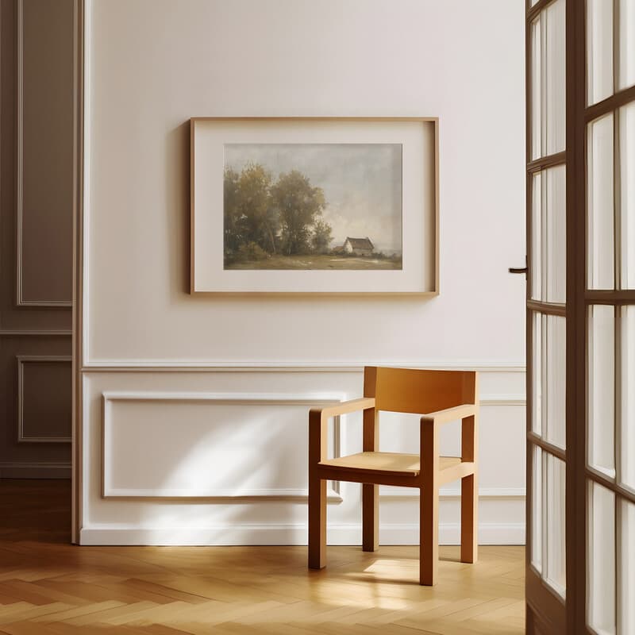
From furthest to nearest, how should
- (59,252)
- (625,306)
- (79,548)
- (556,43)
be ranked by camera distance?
1. (59,252)
2. (79,548)
3. (556,43)
4. (625,306)

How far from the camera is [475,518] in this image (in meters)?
3.36

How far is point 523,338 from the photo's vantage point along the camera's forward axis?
11.9 ft

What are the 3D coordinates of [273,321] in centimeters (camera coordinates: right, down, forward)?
(-19, 2, 363)

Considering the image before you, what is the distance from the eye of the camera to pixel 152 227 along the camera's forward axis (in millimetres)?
3621

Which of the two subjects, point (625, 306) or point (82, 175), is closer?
point (625, 306)

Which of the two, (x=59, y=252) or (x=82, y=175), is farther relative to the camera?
(x=59, y=252)

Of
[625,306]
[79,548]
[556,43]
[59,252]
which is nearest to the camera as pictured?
[625,306]

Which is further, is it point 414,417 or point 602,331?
point 414,417

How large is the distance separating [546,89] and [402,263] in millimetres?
1437

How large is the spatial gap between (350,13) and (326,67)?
25cm

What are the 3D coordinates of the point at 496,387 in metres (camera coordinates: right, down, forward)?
(0.76, 0.30, 3.64)

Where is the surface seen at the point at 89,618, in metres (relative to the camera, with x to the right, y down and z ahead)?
(-0.71, 0.94, 2.67)

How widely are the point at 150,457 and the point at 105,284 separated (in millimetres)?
757

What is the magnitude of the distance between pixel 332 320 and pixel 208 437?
723 millimetres

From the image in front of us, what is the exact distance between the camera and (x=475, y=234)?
3641 millimetres

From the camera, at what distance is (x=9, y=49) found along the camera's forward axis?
5105mm

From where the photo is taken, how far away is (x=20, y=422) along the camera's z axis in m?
5.11

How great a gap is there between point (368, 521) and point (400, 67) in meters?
1.90

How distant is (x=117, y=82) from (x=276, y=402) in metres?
1.51

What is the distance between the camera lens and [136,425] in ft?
11.9

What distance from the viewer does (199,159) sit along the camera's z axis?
11.8 feet

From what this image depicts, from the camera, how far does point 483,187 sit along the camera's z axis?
364 centimetres
